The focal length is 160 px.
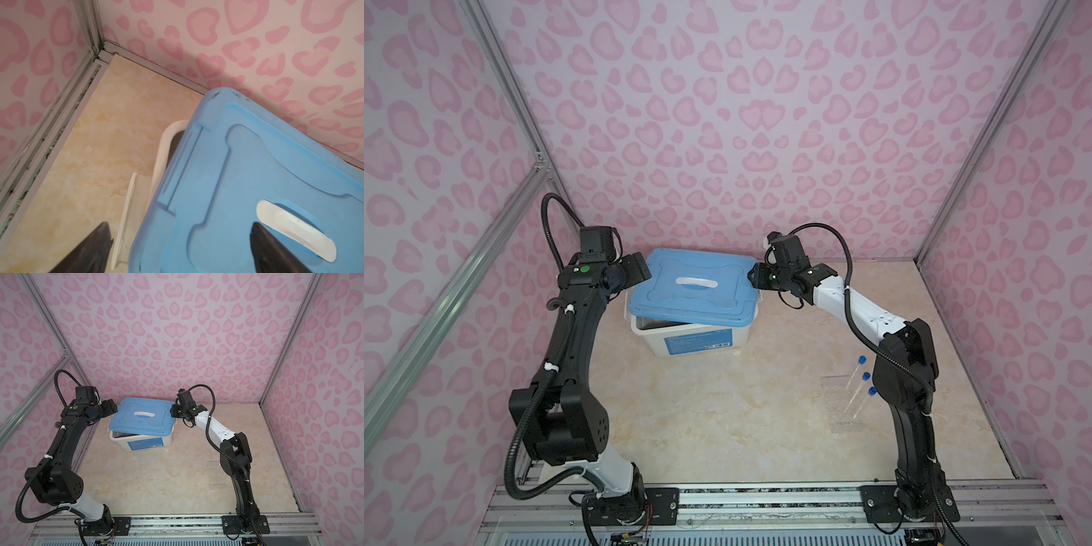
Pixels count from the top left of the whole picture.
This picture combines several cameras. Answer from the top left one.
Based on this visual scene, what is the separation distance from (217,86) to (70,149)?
380 mm

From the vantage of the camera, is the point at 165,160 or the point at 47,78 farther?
the point at 47,78

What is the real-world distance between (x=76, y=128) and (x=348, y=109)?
62.3cm

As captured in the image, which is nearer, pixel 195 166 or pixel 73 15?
pixel 195 166

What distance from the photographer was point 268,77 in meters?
0.385

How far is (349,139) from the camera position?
0.482 meters

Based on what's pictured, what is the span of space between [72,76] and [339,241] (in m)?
0.577

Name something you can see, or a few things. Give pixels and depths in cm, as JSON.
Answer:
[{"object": "lid", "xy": [266, 195], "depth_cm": 20.2}]

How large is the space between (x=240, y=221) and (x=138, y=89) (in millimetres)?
336

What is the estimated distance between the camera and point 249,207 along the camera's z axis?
0.191 metres

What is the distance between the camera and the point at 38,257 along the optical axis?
262mm

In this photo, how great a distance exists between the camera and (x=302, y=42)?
11.93 inches

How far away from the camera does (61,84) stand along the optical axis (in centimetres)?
38.5

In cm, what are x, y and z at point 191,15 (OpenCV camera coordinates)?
(1.8, -21.8, 31.8)

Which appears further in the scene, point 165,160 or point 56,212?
point 56,212

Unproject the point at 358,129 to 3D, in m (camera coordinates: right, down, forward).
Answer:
(0.469, -0.016, 0.441)

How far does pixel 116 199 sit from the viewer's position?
0.316 metres

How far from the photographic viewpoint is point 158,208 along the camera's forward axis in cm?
16.5
